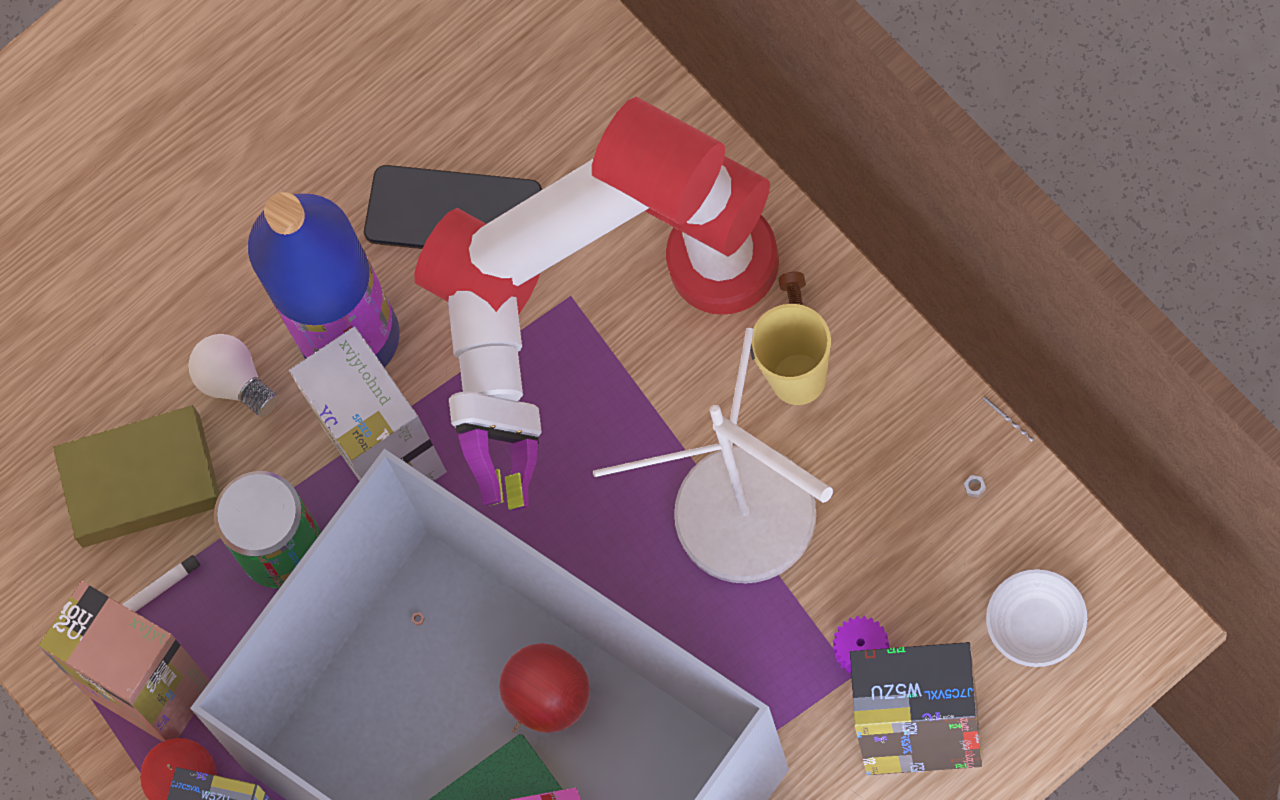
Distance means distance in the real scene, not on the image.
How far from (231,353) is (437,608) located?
0.933 ft

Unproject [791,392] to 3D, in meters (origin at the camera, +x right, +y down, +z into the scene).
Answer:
(0.126, -0.006, 3.453)

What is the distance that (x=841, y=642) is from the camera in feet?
11.316

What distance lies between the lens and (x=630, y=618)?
3.270 m

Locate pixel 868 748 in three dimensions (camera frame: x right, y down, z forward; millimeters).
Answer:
(185, 282, 3345)

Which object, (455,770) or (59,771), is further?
(59,771)

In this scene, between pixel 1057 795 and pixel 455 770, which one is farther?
pixel 1057 795

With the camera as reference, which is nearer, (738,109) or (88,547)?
(88,547)

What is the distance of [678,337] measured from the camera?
11.724ft

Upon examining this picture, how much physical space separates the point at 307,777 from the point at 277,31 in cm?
68.5

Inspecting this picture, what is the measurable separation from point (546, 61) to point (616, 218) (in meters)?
0.419

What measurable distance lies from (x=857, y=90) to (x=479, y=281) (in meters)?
0.387

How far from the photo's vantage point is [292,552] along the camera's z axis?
3.466 m

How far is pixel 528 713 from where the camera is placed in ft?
11.207

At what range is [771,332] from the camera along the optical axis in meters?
3.456

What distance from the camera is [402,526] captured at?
3473 mm

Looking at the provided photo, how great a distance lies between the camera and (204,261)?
3.643m
